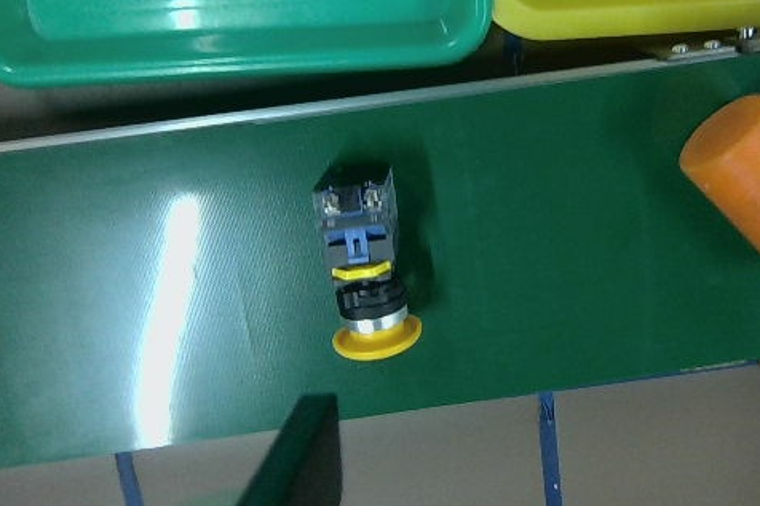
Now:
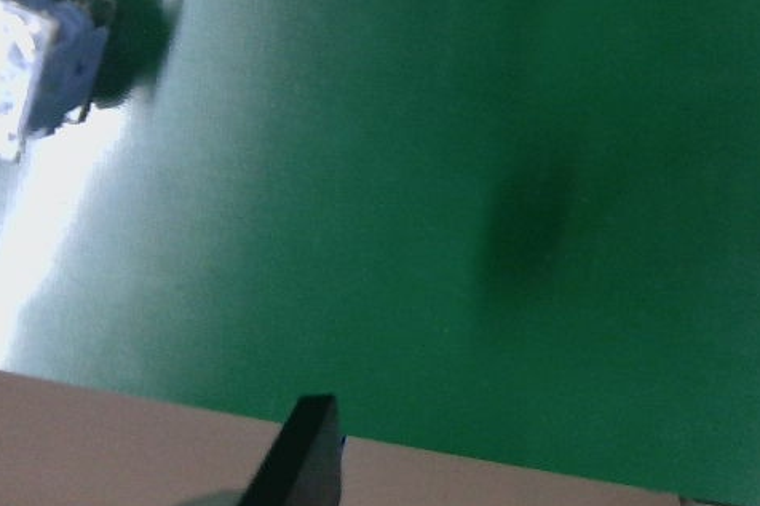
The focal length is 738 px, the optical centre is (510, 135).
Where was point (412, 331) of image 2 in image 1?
[566, 316]
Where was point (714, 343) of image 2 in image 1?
[723, 264]
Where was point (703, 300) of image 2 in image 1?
[708, 244]
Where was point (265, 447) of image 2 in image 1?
[496, 428]
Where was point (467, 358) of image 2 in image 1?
[599, 320]
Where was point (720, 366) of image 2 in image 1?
[731, 275]
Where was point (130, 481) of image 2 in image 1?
[423, 480]
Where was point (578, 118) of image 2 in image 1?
[610, 178]
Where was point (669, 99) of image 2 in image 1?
[651, 152]
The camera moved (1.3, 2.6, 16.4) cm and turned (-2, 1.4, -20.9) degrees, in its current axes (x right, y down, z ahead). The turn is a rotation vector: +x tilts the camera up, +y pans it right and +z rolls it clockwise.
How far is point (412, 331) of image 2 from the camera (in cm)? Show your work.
In image 1: (566, 316)
Lens distortion: small
With the camera's turn undone = (566, 316) rotated by (2, -1.4, 20.9) degrees = (485, 294)
Shift in x = 485 - 412 = 73 px
Pixels from centre = 485 - 510 = -25 px
Depth = (focal length × move right - pixels from centre × move ahead) / shift = (738 × 1.3 - (-25) × 16.4) / 73 = (959.4 - (-410)) / 73 = 1369.4 / 73 = 18.8 cm
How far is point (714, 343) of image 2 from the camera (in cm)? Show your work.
In image 1: (723, 264)
Lens distortion: small
With the camera's turn undone = (723, 264) rotated by (2, -1.4, 20.9) degrees = (648, 301)
Shift in x = 648 - 714 = -66 px
Pixels from centre = 648 - 510 = 138 px
Depth = (focal length × move right - pixels from centre × move ahead) / shift = (738 × 1.3 - 138 × 16.4) / (-66) = (959.4 - 2263.2) / (-66) = -1303.8 / (-66) = 19.8 cm
